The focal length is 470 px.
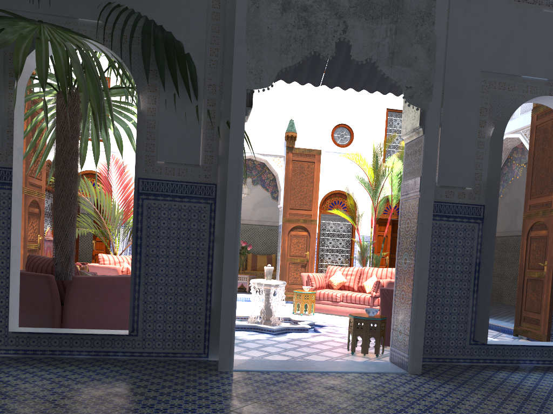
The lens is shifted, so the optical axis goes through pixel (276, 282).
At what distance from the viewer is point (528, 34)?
3.20 metres

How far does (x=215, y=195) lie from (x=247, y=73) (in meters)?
0.73

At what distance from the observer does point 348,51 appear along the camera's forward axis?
348cm

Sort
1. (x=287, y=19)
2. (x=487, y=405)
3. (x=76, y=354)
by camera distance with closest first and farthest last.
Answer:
(x=487, y=405)
(x=287, y=19)
(x=76, y=354)

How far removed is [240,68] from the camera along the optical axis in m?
2.64

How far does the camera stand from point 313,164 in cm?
765

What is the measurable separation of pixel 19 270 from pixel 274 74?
186 cm

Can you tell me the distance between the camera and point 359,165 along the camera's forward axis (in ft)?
25.7

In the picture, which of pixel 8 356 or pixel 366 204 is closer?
pixel 8 356

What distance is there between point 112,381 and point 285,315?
3.98m

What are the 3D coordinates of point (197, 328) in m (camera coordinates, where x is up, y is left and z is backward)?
(-0.29, 0.49, -2.97)

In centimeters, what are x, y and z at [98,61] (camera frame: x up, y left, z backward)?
(122, 99, -262)

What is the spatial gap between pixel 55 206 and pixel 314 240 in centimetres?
503

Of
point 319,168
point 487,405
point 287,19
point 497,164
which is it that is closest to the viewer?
point 487,405

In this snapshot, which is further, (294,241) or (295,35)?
(294,241)

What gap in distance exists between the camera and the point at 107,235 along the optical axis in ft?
20.7

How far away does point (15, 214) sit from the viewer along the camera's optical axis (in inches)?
105

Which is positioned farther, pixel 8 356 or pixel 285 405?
pixel 8 356

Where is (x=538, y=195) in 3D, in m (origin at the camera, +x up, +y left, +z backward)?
(0.91, -2.76, -5.00)

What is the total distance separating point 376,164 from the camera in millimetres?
6726

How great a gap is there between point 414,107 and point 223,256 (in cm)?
150

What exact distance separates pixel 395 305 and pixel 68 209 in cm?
227

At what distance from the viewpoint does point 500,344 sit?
10.9ft
